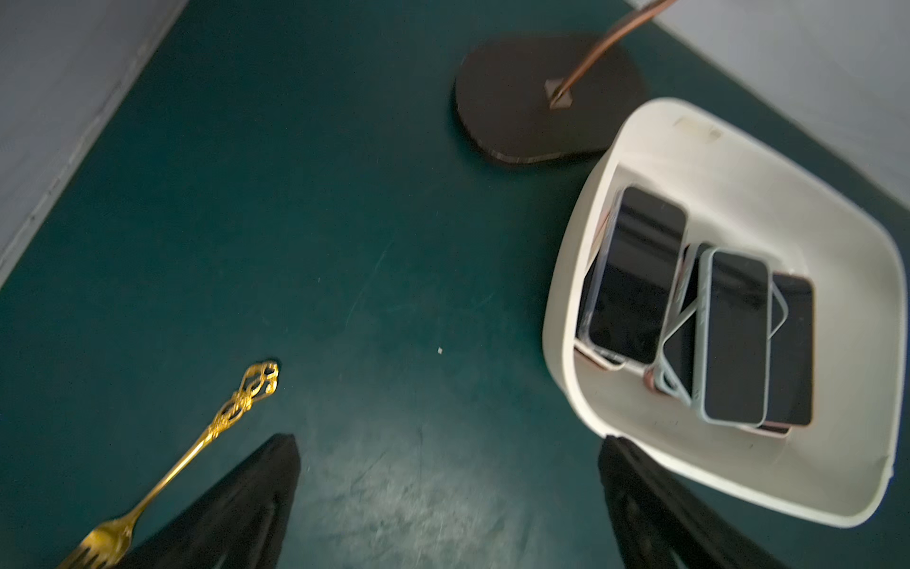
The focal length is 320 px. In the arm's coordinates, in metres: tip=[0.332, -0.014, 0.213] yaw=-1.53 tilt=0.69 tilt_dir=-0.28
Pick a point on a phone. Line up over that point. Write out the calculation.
Phone: pixel (734, 275)
Going straight down, the gripper lands at: (395, 378)
Offset right in the picture: about 0.333 m
Offset up in the picture: about 0.086 m
Picture right, in the arm's axes = (cos(yaw), sin(yaw)) = (cos(-1.53), sin(-1.53)) = (0.041, -0.999)
Picture up, in the arm's axes = (-sin(yaw), cos(yaw)) = (0.999, 0.041)
Move = offset right * picture right + offset up * picture up = 0.333 * (0.041, -0.999) + 0.086 * (0.999, 0.041) = (0.100, -0.329) m
Target = tip + move = (0.332, -0.014) + (0.100, -0.329) = (0.432, -0.343) m
Distance to move = sqrt(0.100^2 + (-0.329)^2) = 0.344 m
Lined up already (within 0.02 m)? 0.344 >= 0.02, so no
